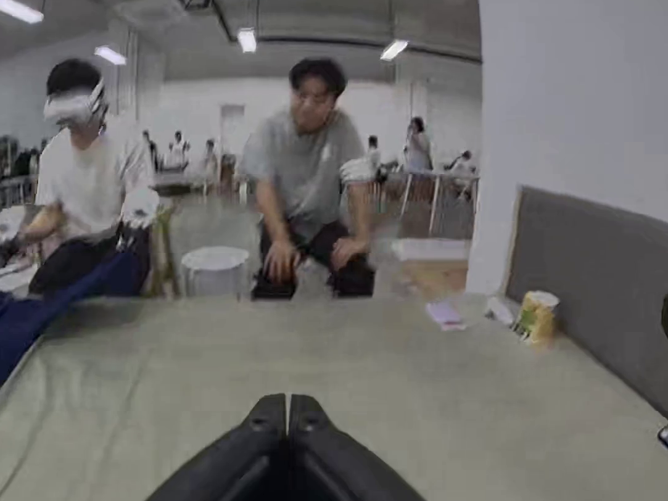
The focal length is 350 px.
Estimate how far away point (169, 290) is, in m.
1.531
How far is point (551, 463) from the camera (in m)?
0.399
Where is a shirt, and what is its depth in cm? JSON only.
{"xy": [303, 165], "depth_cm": 134.6}
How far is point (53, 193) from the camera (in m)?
1.134
